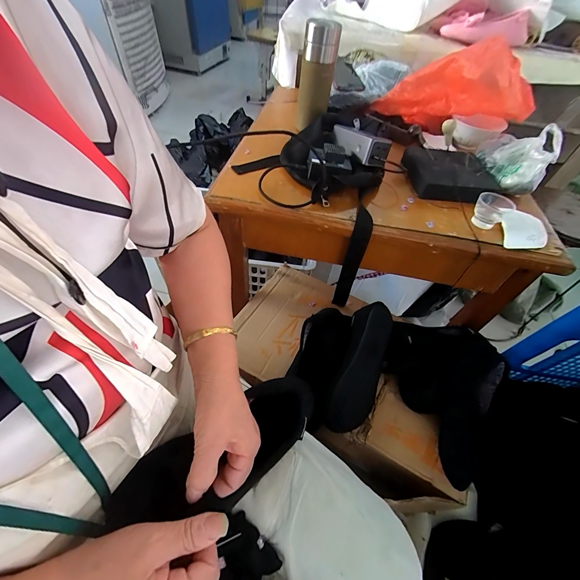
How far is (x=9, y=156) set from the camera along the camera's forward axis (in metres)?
0.144

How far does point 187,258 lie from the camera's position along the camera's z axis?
32.6 centimetres

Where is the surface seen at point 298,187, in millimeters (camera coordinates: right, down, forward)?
(16, -187, 521)

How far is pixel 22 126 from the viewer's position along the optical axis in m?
0.142

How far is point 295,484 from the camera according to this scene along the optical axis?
0.345 meters

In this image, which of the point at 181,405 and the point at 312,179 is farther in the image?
the point at 312,179

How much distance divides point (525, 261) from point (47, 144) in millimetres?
612

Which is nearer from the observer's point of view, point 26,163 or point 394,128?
point 26,163

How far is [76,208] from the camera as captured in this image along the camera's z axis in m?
0.168

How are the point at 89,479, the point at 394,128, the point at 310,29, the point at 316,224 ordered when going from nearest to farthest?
the point at 89,479
the point at 316,224
the point at 310,29
the point at 394,128

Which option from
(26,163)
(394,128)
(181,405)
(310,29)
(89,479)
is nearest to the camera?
(26,163)

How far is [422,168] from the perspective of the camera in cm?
54.2

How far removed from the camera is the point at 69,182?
163 millimetres

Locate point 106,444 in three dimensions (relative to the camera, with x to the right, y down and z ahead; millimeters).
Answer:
(-152, 128, 236)

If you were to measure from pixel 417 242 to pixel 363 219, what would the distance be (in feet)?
0.318

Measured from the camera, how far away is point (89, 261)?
0.175 metres

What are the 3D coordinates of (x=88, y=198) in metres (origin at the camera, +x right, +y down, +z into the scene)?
(-0.122, -0.055, 0.171)

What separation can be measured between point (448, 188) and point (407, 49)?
53.3 cm

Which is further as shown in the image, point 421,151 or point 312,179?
point 421,151

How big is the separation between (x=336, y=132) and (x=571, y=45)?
887 mm

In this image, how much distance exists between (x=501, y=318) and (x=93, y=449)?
4.332ft

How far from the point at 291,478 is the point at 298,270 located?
52.8 cm

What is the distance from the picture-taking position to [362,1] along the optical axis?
2.797ft
